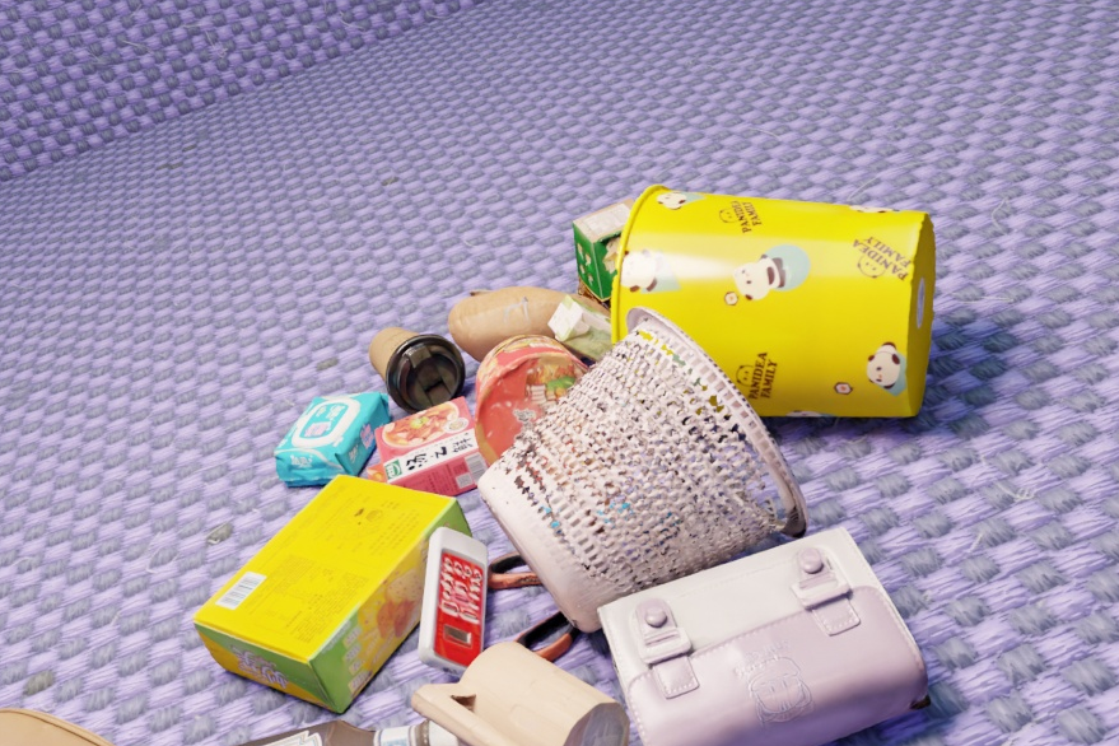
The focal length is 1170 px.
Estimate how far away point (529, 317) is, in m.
1.235
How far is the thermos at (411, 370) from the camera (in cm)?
133.6
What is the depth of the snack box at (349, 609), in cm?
104.8
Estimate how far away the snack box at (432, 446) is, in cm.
120.3
